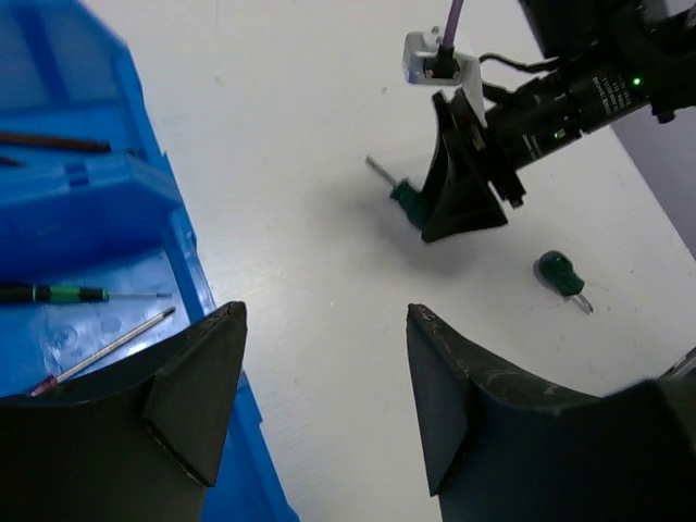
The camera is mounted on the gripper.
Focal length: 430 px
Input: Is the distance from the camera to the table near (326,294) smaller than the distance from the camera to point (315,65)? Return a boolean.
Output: True
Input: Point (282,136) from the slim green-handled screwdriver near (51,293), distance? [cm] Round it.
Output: Looks like 27 cm.
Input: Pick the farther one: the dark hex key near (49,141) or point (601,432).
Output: The dark hex key near (49,141), it's more distant.
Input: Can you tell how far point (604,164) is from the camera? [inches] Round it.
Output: Somewhere near 26 in.
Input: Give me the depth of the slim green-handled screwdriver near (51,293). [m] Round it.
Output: Looks like 0.33 m.
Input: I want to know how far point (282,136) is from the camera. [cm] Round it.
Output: 47 cm from the camera.
